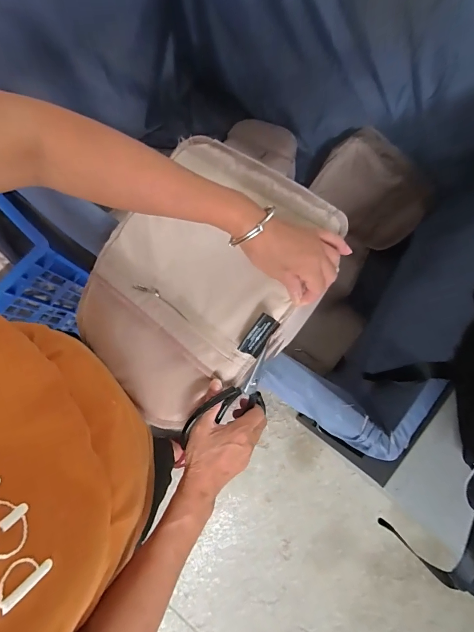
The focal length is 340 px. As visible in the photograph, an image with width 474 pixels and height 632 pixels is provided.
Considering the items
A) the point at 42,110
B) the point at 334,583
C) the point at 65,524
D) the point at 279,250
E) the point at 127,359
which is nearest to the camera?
the point at 65,524

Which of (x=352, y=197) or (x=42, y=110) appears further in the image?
(x=352, y=197)

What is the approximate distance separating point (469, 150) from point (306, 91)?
1.883ft

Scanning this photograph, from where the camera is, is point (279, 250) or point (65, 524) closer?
point (65, 524)

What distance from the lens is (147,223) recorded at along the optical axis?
0.483 metres

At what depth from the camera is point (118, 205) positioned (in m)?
0.355

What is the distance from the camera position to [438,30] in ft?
2.469

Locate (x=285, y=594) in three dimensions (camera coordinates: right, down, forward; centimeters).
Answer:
(16.1, 91.9, 112.8)

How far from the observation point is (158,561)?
354 mm

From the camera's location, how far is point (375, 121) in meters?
1.073

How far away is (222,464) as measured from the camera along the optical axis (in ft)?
1.355

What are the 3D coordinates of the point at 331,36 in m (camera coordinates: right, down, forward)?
(0.265, -0.788, 0.964)

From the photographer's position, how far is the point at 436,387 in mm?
525

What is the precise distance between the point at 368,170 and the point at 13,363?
3.758 feet

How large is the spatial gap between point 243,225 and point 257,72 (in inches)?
44.28

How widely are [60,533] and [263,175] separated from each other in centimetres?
44.3

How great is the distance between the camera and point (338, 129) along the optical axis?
1.179 m

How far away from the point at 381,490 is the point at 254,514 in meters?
0.428

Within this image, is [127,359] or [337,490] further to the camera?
[337,490]

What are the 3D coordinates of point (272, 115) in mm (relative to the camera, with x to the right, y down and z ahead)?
(132, -747, 1275)

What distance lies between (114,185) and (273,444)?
105.3 cm

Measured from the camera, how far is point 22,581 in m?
0.187

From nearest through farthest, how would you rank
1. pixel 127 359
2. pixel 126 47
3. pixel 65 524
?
pixel 65 524 → pixel 127 359 → pixel 126 47
